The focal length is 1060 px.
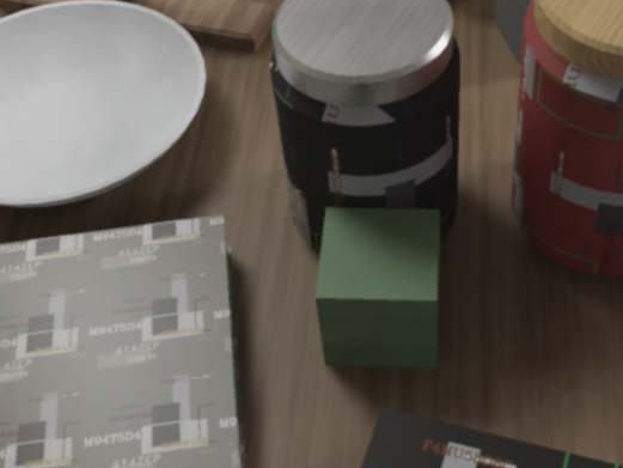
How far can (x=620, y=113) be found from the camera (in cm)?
37.6

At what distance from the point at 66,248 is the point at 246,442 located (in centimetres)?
11.9

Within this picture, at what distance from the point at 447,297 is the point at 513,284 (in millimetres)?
29

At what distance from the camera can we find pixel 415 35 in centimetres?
39.5

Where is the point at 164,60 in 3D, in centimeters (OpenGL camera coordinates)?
(-7.5, 8.9, -54.7)

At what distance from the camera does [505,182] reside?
1.613 feet

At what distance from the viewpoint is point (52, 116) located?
1.784 feet

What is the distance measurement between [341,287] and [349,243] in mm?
22

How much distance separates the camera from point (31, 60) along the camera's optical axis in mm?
563

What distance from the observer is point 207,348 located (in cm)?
41.9

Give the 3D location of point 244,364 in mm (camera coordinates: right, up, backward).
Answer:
(-28, -54, -439)

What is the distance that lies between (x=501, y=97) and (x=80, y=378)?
0.820ft

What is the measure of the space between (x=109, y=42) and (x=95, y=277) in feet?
0.55

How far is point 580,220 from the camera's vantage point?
42.5cm

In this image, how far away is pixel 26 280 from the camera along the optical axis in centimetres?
45.1

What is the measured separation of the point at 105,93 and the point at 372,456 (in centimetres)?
26.2

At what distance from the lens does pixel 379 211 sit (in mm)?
426

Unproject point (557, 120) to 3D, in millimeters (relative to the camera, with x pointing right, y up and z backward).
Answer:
(92, 43, -396)
